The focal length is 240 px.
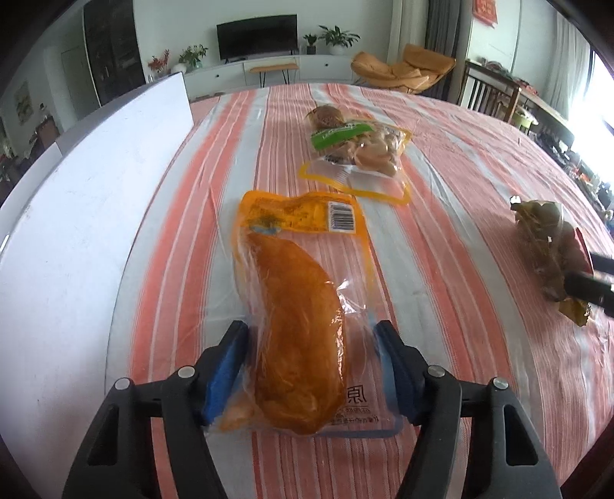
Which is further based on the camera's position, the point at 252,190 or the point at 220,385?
the point at 252,190

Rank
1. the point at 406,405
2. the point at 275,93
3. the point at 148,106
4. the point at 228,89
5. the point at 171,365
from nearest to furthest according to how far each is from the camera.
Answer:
the point at 406,405 → the point at 171,365 → the point at 148,106 → the point at 275,93 → the point at 228,89

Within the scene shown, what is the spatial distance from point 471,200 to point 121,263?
12.82 inches

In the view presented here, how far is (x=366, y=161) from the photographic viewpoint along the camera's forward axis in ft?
0.637

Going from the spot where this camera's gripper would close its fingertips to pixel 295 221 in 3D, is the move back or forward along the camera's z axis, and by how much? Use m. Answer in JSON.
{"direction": "forward", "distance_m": 0.034}

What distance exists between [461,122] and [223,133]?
455 mm

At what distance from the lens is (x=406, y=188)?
19.9cm

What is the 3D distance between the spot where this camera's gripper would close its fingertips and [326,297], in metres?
0.033

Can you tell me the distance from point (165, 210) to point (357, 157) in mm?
182

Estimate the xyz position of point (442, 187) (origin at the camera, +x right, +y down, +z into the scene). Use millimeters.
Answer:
(134, -77, 204)

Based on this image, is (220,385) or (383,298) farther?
(383,298)

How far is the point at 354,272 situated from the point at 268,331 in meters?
0.071

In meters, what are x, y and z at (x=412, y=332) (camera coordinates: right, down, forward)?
(0.059, 0.040, 0.123)

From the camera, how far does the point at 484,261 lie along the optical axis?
0.151 metres

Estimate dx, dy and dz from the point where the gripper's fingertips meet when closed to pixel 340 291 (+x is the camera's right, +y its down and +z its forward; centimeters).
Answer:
(1.8, -1.8, 0.9)

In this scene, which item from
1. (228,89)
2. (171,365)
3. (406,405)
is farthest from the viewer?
(228,89)

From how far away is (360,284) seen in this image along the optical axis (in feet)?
0.465

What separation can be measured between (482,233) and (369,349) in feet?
0.497

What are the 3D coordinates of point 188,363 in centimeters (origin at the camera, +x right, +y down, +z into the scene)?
(-6.8, 5.6, 11.2)

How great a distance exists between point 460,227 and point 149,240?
0.864ft

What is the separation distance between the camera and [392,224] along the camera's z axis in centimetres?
17.1

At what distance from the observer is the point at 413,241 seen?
162 millimetres

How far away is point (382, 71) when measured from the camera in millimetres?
1368

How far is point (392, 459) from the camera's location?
0.082m

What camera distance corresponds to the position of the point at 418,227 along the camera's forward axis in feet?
0.560

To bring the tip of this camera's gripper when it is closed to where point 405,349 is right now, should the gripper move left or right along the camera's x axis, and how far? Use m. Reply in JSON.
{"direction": "right", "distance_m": 0.039}
